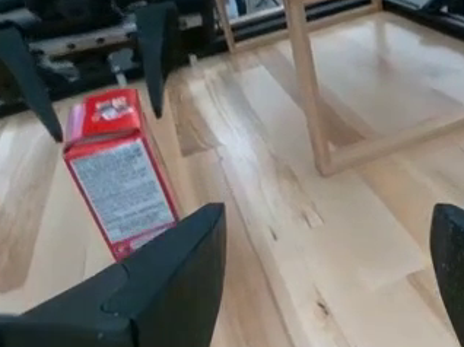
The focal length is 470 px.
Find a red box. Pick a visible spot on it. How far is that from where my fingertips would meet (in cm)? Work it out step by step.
Where the fingertips would meet: pixel (330, 224), depth ≈ 10.9 cm
Red box: pixel (111, 162), depth ≈ 25.6 cm
Ahead = object depth - fingertip depth = 25.6 - 10.9 = 14.7 cm
Right of the fingertips ≈ -10.5 cm
Down from the fingertips ≈ -0.9 cm
Distance = √(ahead² + right² + down²) = √(14.7² + (-10.5)² + (-0.9)²) = 18.1 cm
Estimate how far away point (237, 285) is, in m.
0.29
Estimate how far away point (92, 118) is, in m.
0.27
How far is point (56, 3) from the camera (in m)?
0.31
